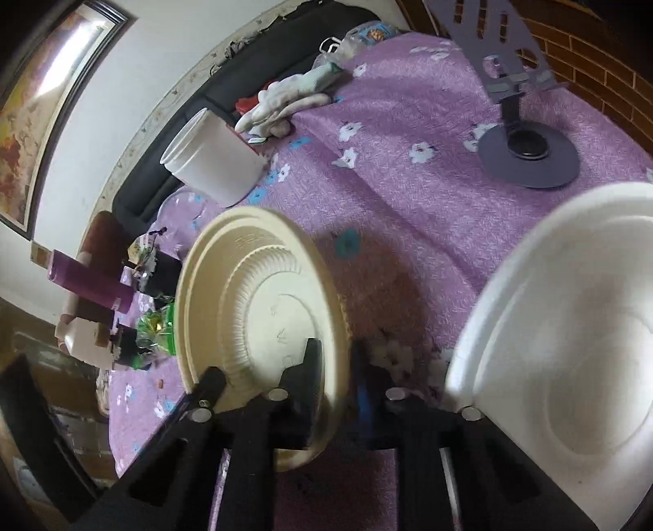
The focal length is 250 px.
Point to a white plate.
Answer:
[563, 347]

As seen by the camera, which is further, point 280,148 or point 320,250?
point 280,148

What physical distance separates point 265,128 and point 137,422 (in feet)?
1.553

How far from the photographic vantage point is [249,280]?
16.3cm

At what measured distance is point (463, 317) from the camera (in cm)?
12.0

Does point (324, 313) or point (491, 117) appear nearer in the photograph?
point (324, 313)

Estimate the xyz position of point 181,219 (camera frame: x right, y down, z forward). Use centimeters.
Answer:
(-24.3, -9.9, 34.4)

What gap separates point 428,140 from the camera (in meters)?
0.158

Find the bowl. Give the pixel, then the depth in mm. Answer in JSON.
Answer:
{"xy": [261, 319], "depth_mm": 160}

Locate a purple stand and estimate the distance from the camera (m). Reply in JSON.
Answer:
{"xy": [527, 151], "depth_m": 0.116}

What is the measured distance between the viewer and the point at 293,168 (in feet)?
0.775

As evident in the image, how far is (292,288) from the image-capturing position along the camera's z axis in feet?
0.488

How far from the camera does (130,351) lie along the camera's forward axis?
0.246 metres

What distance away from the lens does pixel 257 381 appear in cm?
15.6

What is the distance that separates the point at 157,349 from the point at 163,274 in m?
0.099

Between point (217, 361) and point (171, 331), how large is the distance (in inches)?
5.01

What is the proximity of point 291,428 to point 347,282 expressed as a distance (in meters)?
0.108

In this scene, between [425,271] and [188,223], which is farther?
[188,223]

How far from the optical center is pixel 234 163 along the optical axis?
0.790 feet

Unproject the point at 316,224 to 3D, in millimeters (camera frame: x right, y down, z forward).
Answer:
(-13, -44, 193)
